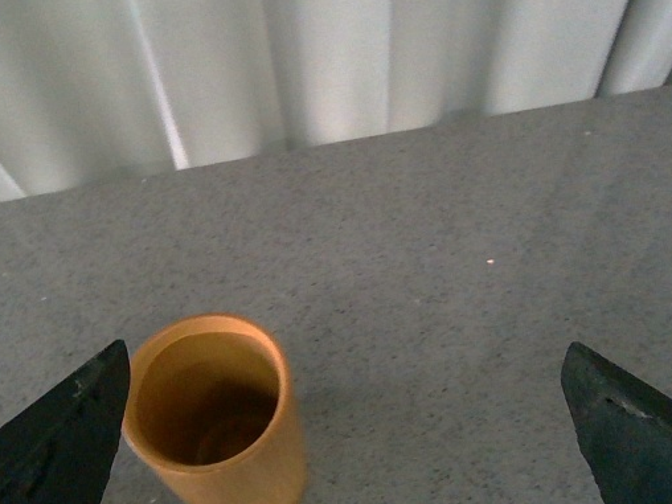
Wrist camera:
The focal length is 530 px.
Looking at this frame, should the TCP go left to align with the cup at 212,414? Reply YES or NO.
YES.
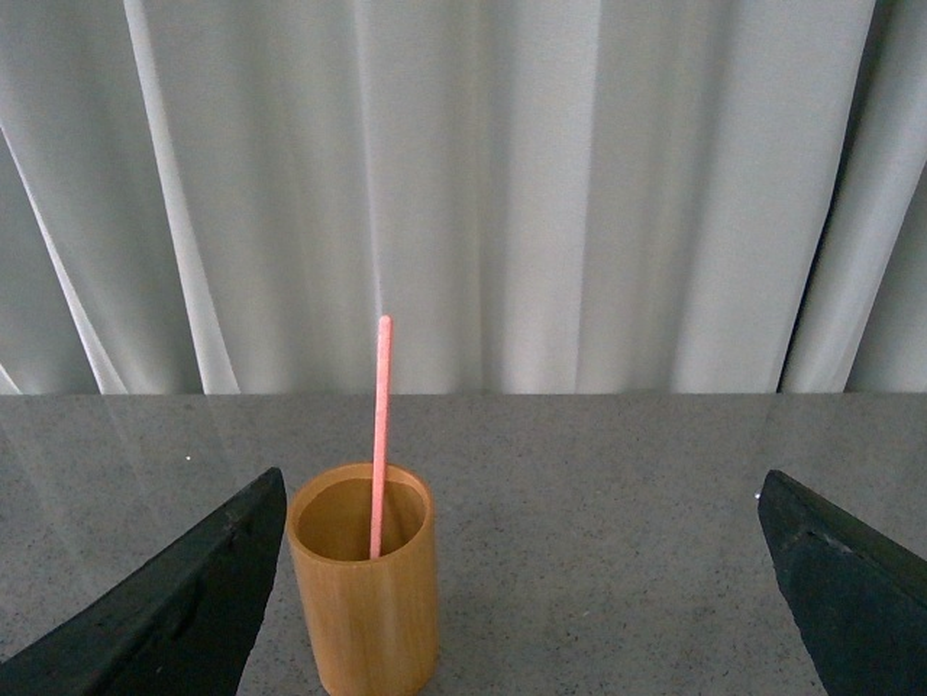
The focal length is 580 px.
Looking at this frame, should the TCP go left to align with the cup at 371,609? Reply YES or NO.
YES.
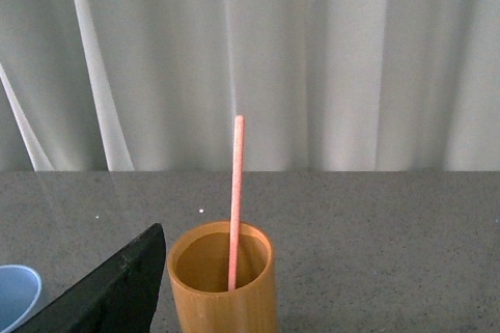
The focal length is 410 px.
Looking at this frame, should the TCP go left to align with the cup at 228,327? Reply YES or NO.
YES.
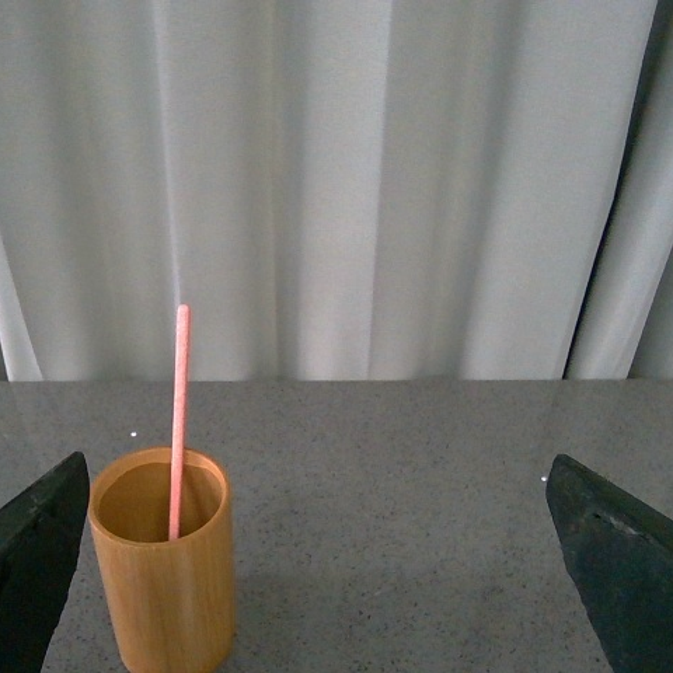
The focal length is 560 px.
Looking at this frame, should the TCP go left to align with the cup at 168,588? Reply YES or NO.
YES.
